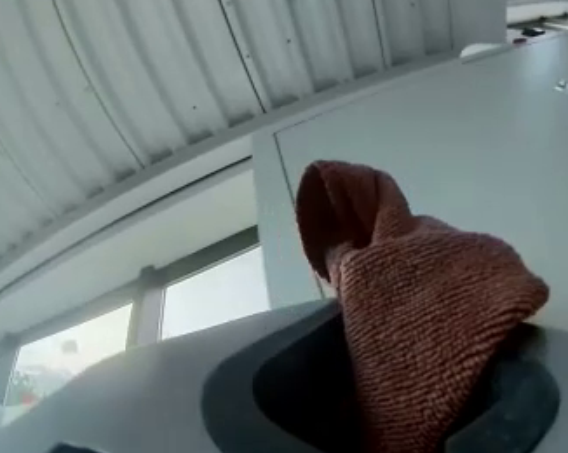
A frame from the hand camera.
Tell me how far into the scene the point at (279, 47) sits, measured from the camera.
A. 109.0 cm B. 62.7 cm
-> A. 109.0 cm
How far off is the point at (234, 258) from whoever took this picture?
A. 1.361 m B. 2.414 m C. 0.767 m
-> A. 1.361 m
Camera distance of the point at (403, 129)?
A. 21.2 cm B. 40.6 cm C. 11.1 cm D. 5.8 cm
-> A. 21.2 cm
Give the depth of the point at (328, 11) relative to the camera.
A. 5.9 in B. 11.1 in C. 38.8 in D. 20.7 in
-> C. 38.8 in
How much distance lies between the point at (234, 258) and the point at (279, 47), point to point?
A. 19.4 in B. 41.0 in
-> B. 41.0 in
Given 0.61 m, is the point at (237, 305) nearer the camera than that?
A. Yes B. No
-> B. No
